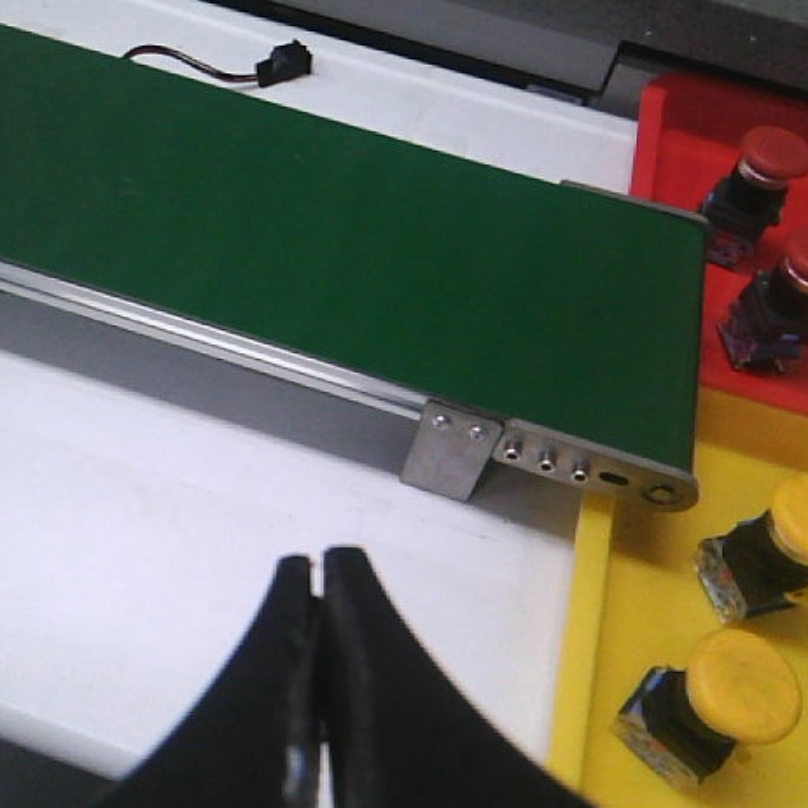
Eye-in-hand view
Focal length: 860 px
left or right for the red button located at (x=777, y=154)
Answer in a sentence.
The red button located at (x=777, y=154) lies to the gripper's right.

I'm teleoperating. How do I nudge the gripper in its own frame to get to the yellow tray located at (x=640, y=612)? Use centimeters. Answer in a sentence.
Measured from the fingertips in the gripper's frame, the yellow tray located at (x=640, y=612) lies 13.9 centimeters to the right, 15.7 centimeters down and 22.5 centimeters forward.

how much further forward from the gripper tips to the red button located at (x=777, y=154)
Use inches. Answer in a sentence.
The axial distance from the jaws to the red button located at (x=777, y=154) is 14.5 inches.

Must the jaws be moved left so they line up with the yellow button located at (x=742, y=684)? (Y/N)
N

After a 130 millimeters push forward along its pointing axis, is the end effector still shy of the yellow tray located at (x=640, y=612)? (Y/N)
Y

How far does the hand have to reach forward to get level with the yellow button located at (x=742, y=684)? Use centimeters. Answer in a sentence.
Looking down the gripper's axis, the fingertips are behind the yellow button located at (x=742, y=684) by 14.0 centimeters.

